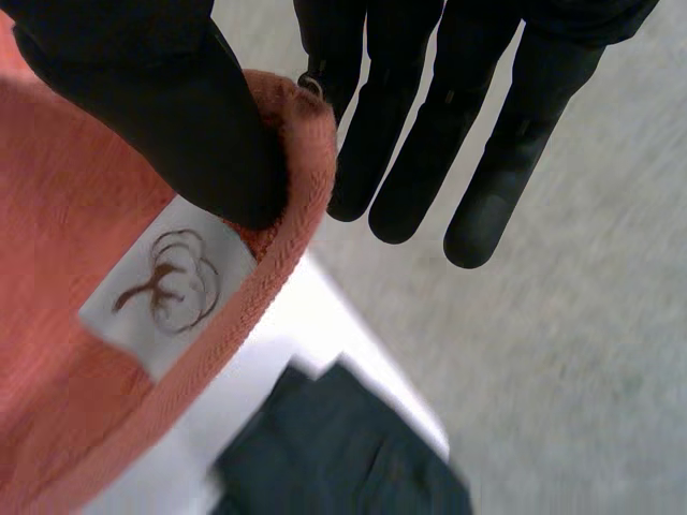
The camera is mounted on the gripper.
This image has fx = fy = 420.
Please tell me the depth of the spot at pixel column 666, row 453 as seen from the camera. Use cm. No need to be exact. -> 59 cm
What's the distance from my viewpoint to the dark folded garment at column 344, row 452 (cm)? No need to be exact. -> 36 cm
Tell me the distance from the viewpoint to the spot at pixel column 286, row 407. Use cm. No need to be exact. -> 34 cm
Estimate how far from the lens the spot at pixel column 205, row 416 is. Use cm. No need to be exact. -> 36 cm
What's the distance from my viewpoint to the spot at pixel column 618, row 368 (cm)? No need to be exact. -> 59 cm
